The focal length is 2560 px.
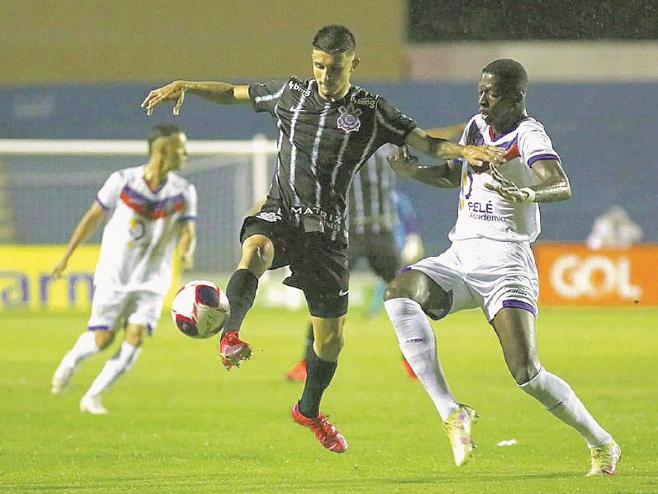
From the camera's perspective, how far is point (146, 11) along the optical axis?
2123 inches

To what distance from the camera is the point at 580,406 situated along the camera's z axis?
13.1 metres

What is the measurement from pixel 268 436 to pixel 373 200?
282 inches

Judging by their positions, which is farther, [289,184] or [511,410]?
[511,410]

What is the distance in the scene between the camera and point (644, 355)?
27771mm

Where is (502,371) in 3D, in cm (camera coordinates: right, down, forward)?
(169, 121, 2501)

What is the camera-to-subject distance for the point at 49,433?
17.0 metres

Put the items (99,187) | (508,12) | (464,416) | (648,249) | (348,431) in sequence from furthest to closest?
1. (99,187)
2. (648,249)
3. (508,12)
4. (348,431)
5. (464,416)

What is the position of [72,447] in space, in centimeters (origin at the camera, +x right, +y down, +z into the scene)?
(-158, 123, 1580)

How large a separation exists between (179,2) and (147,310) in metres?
38.3

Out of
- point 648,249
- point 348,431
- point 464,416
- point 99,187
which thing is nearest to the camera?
point 464,416

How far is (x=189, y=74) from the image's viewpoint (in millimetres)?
53478

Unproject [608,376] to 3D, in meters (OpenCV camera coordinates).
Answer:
(2.62, 1.21, 24.01)

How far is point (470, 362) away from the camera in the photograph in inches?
1040

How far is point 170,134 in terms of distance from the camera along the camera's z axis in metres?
19.2

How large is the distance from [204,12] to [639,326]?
21159 mm

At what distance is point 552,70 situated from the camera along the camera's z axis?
55673mm

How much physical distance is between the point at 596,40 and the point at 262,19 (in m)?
7.33

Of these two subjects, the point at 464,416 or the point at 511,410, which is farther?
the point at 511,410

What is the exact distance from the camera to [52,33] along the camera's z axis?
53706 mm

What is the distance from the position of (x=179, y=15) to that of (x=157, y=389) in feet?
110

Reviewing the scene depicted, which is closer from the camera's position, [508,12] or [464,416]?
[464,416]

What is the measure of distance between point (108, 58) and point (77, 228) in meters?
35.4
